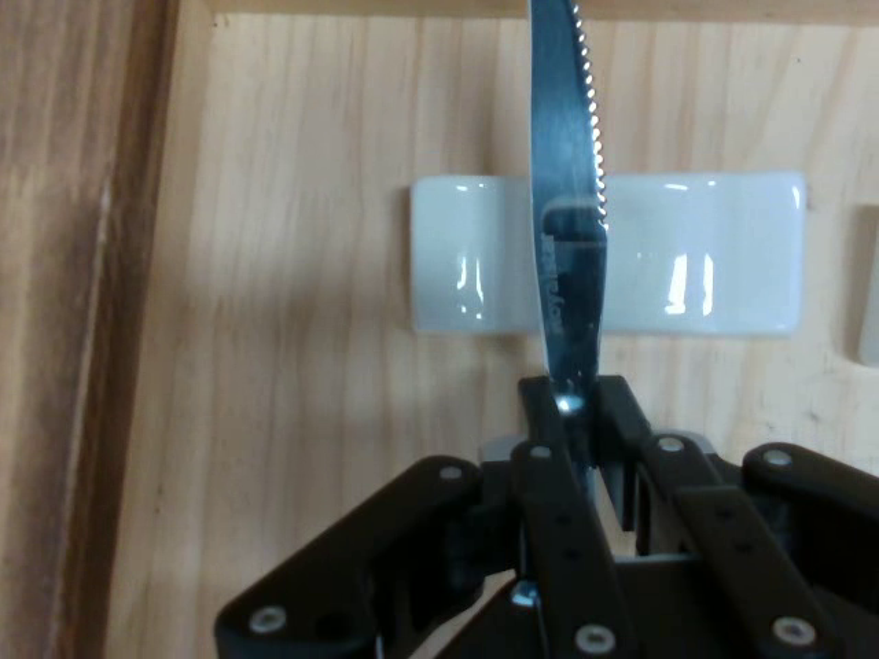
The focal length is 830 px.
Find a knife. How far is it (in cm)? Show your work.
Location: (566, 147)
Endpoints: (532, 209), (603, 205)
Size in the image = sqrt((603 - 532)**2 + (209 - 205)**2) = 71 px
Physical size ~ 1.5 cm
Distance = focal length * physical size / size in the image = 830 * 1.5 / 71 = 17.5 cm
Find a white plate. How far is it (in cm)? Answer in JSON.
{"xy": [703, 246], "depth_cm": 21.5}
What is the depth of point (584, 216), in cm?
18.1
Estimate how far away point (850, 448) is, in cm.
22.1
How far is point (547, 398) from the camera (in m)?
0.179
